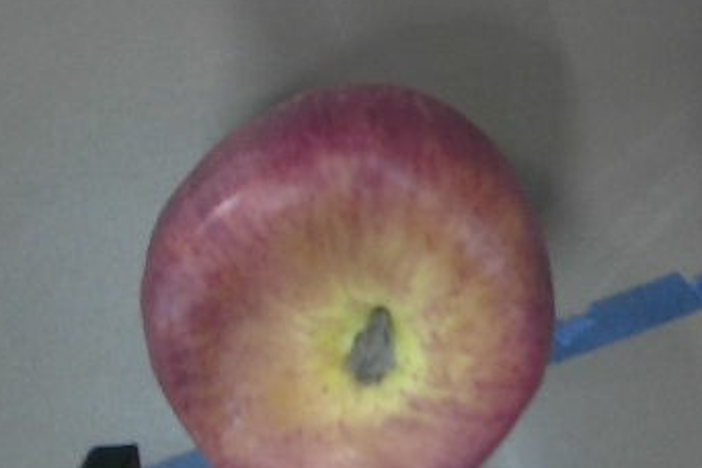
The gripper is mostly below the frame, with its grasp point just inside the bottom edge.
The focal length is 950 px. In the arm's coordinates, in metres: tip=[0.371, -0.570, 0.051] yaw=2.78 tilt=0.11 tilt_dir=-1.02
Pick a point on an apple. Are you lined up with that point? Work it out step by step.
Apple: pixel (347, 313)
Going straight down, the gripper lands at: (425, 462)
Gap right in the image ≈ -0.011 m
Gap up in the image ≈ 0.028 m
Image right, in the arm's axes = (cos(yaw), sin(yaw)) = (cos(2.78), sin(2.78)) = (-0.935, 0.354)
Image up, in the arm's axes = (-sin(yaw), cos(yaw)) = (-0.354, -0.935)
Move = gap right × image right + gap up × image up = -0.011 × (-0.935, 0.354) + 0.028 × (-0.354, -0.935) = (0.000, -0.030) m
New position = tip + move = (0.371, -0.570) + (0.000, -0.030) = (0.371, -0.600) m
Distance to move = √(0.000² + (-0.030)²) = 0.030 m
Lined up (within 0.02 m)? 0.030 ≥ 0.02, so no
